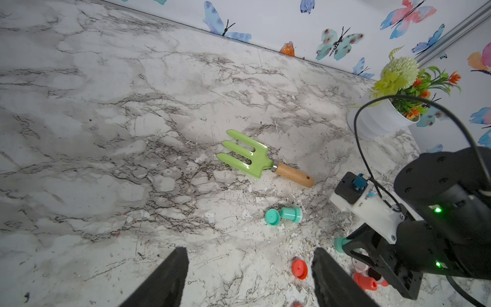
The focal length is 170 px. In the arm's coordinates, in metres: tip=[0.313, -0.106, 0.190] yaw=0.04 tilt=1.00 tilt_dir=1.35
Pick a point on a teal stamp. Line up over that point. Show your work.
Teal stamp: at (290, 214)
Spot straight below the gripper: (199, 252)
Gap right in the picture: about 0.145 m
Gap up in the picture: about 0.054 m
Picture right, in the arm's axes = (cos(yaw), sin(yaw)) = (cos(0.04), sin(0.04)) = (0.999, 0.040)
Picture up, in the arm's axes = (-sin(yaw), cos(yaw)) = (-0.040, 0.999)
Move = gap right * picture right + gap up * picture up = 0.145 * (0.999, 0.040) + 0.054 * (-0.040, 0.999) = (0.143, 0.060) m
Goal = tip + move = (0.313, -0.106) + (0.143, 0.060) = (0.456, -0.046) m
Length of the move = sqrt(0.143^2 + 0.060^2) = 0.155 m
Lined up before the move (within 0.02 m)? 0.155 >= 0.02, so no
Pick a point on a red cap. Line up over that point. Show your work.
Red cap: at (299, 268)
Spot straight below the gripper: (199, 252)
Gap right in the picture: about 0.165 m
Gap up in the picture: about -0.023 m
Picture right, in the arm's axes = (cos(yaw), sin(yaw)) = (cos(0.04), sin(0.04)) = (0.999, 0.040)
Picture up, in the arm's axes = (-sin(yaw), cos(yaw)) = (-0.040, 0.999)
Move = gap right * picture right + gap up * picture up = 0.165 * (0.999, 0.040) + (-0.023) * (-0.040, 0.999) = (0.166, -0.016) m
Goal = tip + move = (0.313, -0.106) + (0.166, -0.016) = (0.479, -0.122) m
Length of the move = sqrt(0.166^2 + (-0.016)^2) = 0.167 m
Lined up before the move (within 0.02 m)? 0.167 >= 0.02, so no
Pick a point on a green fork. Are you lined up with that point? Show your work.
Green fork: at (247, 156)
Spot straight below the gripper: (199, 252)
Gap right in the picture: about 0.068 m
Gap up in the picture: about 0.148 m
Picture right, in the arm's axes = (cos(yaw), sin(yaw)) = (cos(0.04), sin(0.04)) = (0.999, 0.040)
Picture up, in the arm's axes = (-sin(yaw), cos(yaw)) = (-0.040, 0.999)
Move = gap right * picture right + gap up * picture up = 0.068 * (0.999, 0.040) + 0.148 * (-0.040, 0.999) = (0.062, 0.151) m
Goal = tip + move = (0.313, -0.106) + (0.062, 0.151) = (0.375, 0.045) m
Length of the move = sqrt(0.062^2 + 0.151^2) = 0.163 m
Lined up (within 0.02 m)? 0.163 >= 0.02, so no
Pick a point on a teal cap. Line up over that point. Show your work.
Teal cap: at (272, 217)
Spot straight below the gripper: (199, 252)
Gap right in the picture: about 0.117 m
Gap up in the picture: about 0.050 m
Picture right, in the arm's axes = (cos(yaw), sin(yaw)) = (cos(0.04), sin(0.04)) = (0.999, 0.040)
Picture up, in the arm's axes = (-sin(yaw), cos(yaw)) = (-0.040, 0.999)
Move = gap right * picture right + gap up * picture up = 0.117 * (0.999, 0.040) + 0.050 * (-0.040, 0.999) = (0.115, 0.055) m
Goal = tip + move = (0.313, -0.106) + (0.115, 0.055) = (0.428, -0.051) m
Length of the move = sqrt(0.115^2 + 0.055^2) = 0.127 m
Lined up before the move (within 0.02 m)? 0.127 >= 0.02, so no
